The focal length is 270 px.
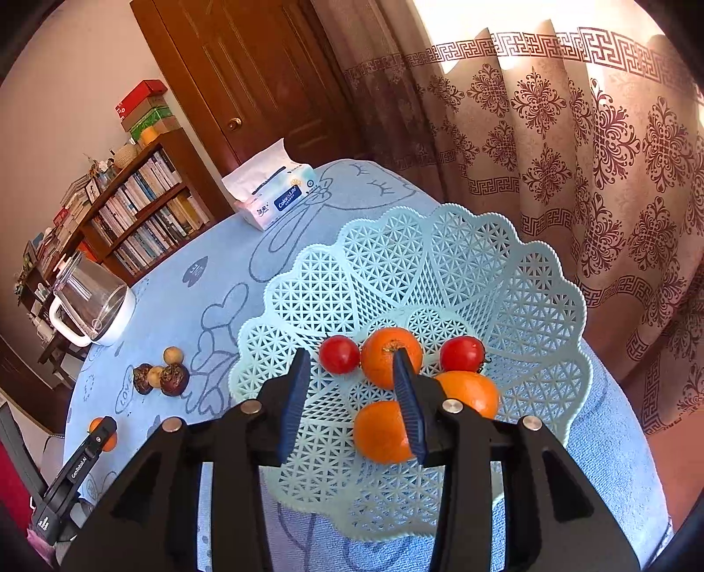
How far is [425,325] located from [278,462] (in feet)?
0.50

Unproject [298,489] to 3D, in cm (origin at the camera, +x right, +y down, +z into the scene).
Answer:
(-2.6, 10.2, 10.7)

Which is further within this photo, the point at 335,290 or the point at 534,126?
the point at 534,126

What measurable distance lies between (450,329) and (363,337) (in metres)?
0.07

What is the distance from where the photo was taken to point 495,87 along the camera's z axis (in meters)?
0.46

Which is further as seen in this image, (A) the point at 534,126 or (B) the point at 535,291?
(A) the point at 534,126

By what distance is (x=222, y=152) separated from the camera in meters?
1.16

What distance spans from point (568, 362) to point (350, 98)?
55.01 inches

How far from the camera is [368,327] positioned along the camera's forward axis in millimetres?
214

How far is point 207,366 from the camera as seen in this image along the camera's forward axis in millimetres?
251

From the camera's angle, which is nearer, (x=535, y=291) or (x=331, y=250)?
(x=535, y=291)

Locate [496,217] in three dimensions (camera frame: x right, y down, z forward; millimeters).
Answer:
(100, -48, 160)

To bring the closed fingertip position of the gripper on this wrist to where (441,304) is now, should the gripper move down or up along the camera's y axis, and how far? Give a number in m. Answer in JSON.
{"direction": "up", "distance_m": 0.024}

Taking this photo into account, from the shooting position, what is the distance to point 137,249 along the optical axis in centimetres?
121.4

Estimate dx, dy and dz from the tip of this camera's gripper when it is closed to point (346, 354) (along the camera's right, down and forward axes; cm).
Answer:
(-0.3, 0.7, 4.3)

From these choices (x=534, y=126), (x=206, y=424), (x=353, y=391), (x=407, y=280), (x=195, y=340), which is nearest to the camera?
(x=206, y=424)

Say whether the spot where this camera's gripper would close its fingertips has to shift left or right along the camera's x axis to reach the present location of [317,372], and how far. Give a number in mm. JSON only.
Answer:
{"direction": "left", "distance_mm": 25}

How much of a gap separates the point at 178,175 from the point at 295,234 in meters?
1.11

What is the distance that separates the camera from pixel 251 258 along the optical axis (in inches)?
14.04

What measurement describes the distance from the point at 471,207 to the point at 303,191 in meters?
0.56

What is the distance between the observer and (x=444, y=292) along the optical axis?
20.1 cm

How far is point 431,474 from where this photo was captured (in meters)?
0.11

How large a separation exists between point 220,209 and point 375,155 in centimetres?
80.7

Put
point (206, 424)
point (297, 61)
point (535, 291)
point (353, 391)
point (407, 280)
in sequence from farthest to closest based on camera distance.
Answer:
point (297, 61), point (407, 280), point (353, 391), point (535, 291), point (206, 424)

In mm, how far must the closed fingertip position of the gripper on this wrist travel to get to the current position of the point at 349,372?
67

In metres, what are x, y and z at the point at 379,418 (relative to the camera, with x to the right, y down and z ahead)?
(0.016, 0.068, 0.130)

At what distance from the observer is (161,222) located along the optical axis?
1.16 metres
